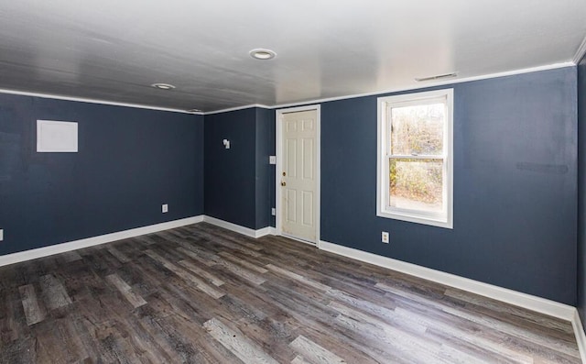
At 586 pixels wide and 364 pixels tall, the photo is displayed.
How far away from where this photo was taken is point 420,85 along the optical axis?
3.26 m

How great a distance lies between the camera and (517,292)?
2.79 meters

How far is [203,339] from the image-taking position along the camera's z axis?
2262mm

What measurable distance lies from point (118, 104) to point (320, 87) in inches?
133

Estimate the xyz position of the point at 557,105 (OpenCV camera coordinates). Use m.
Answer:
(2.32, -0.67, 2.55)

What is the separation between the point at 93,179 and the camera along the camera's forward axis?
450 centimetres

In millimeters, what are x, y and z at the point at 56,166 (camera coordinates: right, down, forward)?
(-3358, -221, 4125)

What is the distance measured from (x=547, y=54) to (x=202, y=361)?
136 inches

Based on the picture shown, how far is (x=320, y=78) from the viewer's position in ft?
9.85

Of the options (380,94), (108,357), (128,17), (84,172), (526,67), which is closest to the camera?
(128,17)

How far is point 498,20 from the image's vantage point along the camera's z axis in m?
1.71

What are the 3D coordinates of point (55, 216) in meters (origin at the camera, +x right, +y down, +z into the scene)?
(-3.38, 0.50, 4.14)

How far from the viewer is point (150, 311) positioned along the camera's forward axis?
2646 mm

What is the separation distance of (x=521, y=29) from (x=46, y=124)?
5.31 metres

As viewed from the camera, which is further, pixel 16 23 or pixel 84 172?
pixel 84 172

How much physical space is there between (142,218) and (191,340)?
3431 mm

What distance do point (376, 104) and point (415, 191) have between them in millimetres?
1179

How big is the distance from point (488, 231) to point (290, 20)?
2740 mm

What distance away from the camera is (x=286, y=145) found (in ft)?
16.1

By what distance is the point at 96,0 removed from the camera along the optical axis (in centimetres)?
150

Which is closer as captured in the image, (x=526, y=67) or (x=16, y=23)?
(x=16, y=23)

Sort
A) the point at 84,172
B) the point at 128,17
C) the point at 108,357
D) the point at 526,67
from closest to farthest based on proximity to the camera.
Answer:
the point at 128,17 → the point at 108,357 → the point at 526,67 → the point at 84,172

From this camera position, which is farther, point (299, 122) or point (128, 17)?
point (299, 122)
